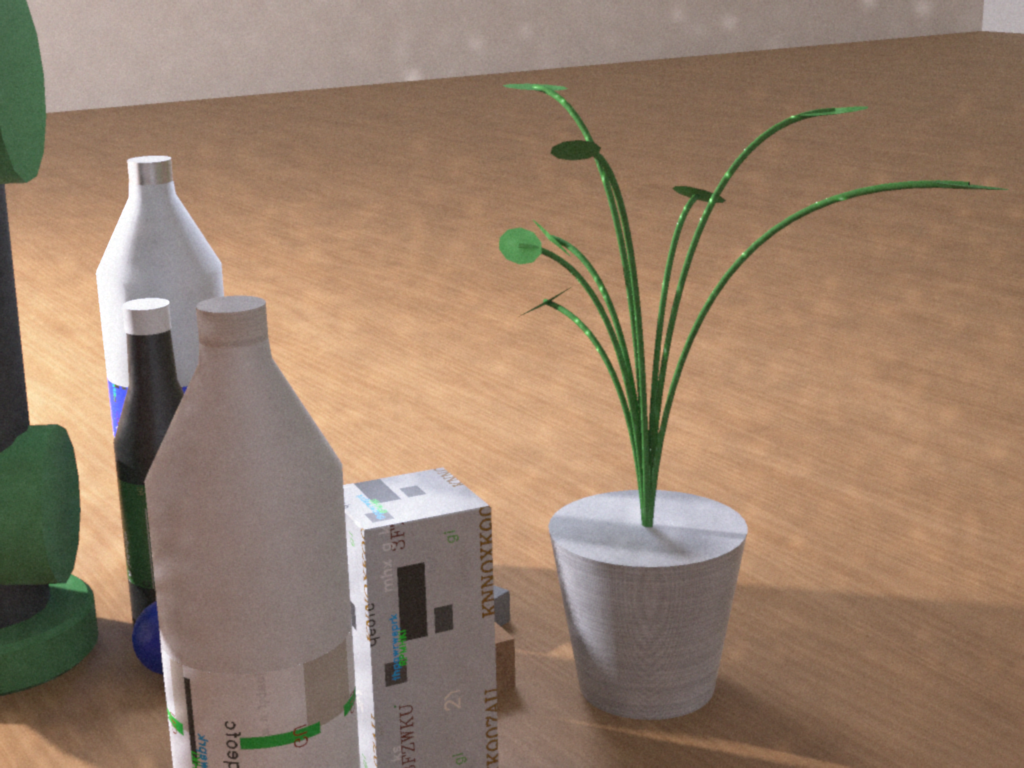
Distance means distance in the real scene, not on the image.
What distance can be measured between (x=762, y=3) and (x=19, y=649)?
4630 mm

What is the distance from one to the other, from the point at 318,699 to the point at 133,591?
39.1 centimetres

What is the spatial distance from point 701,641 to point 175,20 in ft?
11.578

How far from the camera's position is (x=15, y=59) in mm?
800

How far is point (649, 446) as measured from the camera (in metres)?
0.914

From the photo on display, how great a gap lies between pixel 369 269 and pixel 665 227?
503 mm

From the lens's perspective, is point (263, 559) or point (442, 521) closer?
point (263, 559)

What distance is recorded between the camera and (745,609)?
105.9 centimetres

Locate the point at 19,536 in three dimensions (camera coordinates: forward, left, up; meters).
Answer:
(0.942, 0.308, -0.095)

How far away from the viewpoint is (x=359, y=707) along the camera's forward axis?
781 millimetres

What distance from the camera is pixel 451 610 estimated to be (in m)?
0.762

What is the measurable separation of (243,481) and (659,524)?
356mm

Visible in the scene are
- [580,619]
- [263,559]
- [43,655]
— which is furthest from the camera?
[43,655]

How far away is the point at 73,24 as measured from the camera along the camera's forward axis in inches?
154.96

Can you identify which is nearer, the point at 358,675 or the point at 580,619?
the point at 358,675

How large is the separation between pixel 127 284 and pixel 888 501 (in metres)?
0.634

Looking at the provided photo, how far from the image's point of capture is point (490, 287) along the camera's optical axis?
199.1cm

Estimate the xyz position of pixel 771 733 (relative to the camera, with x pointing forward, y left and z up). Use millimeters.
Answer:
(899, -155, -209)

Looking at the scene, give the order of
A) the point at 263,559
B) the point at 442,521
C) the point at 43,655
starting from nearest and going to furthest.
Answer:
the point at 263,559 < the point at 442,521 < the point at 43,655

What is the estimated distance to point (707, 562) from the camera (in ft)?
2.874

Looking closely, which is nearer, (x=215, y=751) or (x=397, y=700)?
(x=215, y=751)

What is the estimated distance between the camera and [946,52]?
4.997 meters

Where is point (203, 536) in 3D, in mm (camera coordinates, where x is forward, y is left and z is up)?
(642, 132, -65)
